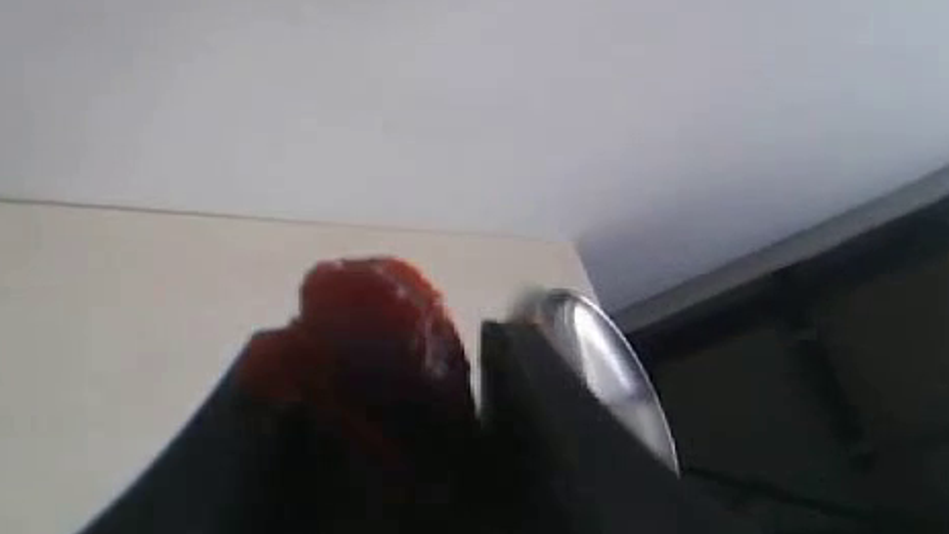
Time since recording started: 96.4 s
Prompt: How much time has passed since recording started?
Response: 96.4 seconds have passed since recording started.

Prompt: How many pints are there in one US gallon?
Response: There are 8 pints in one US gallon.

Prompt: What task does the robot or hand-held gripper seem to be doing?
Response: It seems to be holding or picking up a small red object.

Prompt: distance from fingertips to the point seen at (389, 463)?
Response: About 0.016 m.

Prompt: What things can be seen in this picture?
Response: There are dark gripper fingers, a glossy red object, a shiny silver rounded object, a pale cream surface, a light grey surface and a dark area on the right.

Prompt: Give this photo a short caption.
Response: Gripper near a shiny red object

